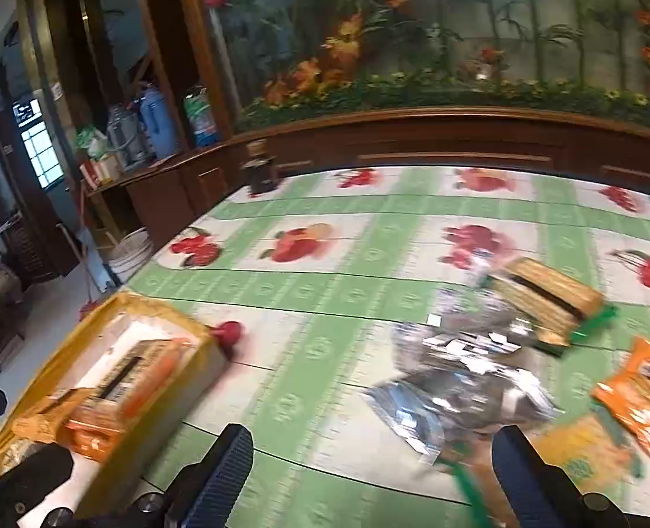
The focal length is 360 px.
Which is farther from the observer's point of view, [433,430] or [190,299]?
[190,299]

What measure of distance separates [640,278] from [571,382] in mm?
167

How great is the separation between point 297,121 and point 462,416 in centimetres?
131.2

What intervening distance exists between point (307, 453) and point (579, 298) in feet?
0.739

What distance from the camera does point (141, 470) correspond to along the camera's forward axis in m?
0.213

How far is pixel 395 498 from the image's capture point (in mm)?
166

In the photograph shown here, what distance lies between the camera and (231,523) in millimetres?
173

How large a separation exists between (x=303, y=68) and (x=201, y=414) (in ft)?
4.162

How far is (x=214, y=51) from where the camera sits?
1263 millimetres

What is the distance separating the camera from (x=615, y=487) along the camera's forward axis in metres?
0.123

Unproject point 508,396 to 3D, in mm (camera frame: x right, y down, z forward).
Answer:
(110, 77, 184)

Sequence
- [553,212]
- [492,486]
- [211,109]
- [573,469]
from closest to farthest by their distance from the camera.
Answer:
1. [573,469]
2. [492,486]
3. [553,212]
4. [211,109]

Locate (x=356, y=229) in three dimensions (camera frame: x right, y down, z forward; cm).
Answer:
(3.7, -4.2, 43.4)

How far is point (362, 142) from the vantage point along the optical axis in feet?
4.069

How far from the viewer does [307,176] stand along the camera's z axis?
650 millimetres

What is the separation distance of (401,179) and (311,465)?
0.445 metres

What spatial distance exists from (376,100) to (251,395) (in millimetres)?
1179

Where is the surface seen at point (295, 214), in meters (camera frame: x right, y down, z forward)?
(-0.044, -0.073, 0.521)

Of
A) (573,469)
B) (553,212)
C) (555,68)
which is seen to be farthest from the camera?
(555,68)

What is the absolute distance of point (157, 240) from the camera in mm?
1737

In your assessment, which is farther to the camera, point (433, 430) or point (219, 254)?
point (219, 254)

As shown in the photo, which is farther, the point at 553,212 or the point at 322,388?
the point at 553,212

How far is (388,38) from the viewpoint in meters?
1.048
